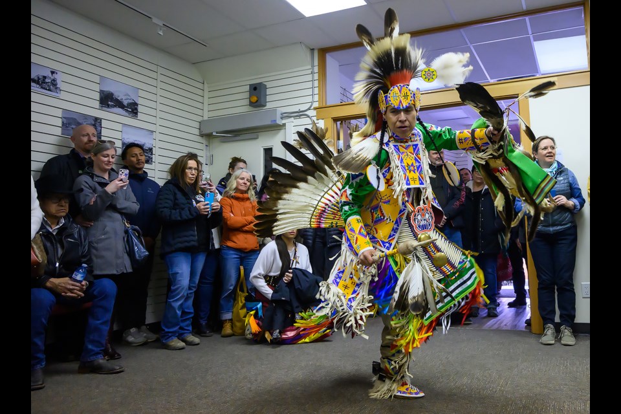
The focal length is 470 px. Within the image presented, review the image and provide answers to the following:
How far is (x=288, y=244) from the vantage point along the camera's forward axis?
157 inches

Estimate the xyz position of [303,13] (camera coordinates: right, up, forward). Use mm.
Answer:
(-62, 1771, 4352)

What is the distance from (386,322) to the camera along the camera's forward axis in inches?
89.7

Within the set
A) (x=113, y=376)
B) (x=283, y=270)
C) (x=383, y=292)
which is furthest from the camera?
(x=283, y=270)

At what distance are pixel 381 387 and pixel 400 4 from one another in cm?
328

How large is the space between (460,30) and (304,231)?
2515 millimetres

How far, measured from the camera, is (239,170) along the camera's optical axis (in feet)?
14.6

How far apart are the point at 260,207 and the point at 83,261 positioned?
1306mm

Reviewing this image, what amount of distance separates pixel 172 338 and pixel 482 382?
228cm

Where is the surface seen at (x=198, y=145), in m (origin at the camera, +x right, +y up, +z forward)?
(-1.30, 0.71, 5.48)

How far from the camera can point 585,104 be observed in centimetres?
395

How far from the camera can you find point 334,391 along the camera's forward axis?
2.49 metres

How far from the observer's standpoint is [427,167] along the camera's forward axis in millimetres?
2182

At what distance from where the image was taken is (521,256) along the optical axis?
5344 mm

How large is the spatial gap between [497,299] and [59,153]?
494 cm

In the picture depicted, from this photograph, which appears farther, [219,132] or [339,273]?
[219,132]

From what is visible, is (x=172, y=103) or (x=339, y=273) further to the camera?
(x=172, y=103)

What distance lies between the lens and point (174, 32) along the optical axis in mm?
4633

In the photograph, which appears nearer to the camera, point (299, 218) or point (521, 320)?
point (299, 218)

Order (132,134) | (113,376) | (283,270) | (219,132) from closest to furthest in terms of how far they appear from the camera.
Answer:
1. (113,376)
2. (283,270)
3. (132,134)
4. (219,132)

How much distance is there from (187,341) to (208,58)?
3151 millimetres

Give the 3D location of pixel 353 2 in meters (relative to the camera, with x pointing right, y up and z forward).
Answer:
(0.38, 1.79, 4.15)

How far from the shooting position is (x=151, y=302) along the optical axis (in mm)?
4535
